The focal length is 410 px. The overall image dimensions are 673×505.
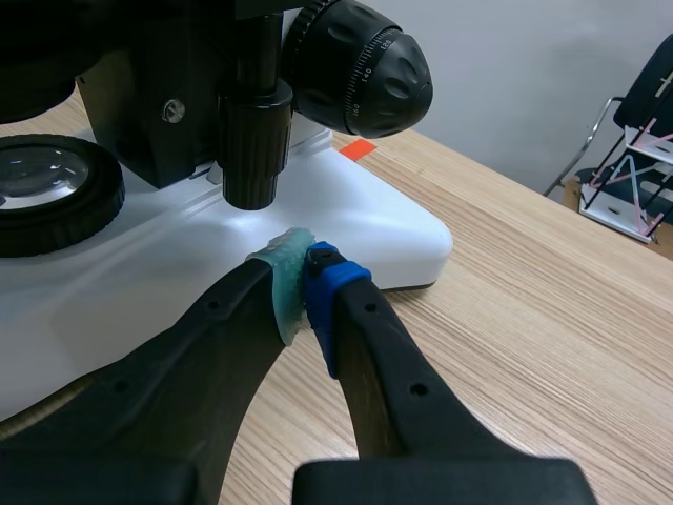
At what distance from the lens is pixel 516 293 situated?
283 mm

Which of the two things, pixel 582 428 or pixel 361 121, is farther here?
pixel 582 428

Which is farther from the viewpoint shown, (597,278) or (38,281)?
(597,278)

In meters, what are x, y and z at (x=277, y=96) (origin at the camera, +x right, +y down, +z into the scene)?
(-0.023, -0.053, 0.140)

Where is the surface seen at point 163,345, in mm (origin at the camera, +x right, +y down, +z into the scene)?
(-33, 17, 75)

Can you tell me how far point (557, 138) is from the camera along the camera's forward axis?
1091 millimetres

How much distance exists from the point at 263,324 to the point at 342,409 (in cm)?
12.0

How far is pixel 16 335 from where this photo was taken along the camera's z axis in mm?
143

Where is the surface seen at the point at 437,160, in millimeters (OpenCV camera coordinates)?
(88, -83, 380)

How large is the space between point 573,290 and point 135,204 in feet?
0.94

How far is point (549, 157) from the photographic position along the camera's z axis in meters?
1.13

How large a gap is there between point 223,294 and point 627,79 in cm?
117.7

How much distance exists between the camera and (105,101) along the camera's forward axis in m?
0.16

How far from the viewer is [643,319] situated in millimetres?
288

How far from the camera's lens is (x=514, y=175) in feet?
3.93

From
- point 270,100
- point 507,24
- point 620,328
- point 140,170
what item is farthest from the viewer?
point 507,24

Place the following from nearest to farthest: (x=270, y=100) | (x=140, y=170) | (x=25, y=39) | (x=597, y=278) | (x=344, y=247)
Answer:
(x=25, y=39)
(x=270, y=100)
(x=140, y=170)
(x=344, y=247)
(x=597, y=278)

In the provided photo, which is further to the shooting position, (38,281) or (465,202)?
(465,202)

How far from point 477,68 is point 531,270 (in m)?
0.93

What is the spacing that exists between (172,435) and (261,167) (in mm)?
105

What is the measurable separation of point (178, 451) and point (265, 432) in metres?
0.13

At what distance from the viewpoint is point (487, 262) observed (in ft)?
0.98

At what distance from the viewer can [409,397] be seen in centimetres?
6.6
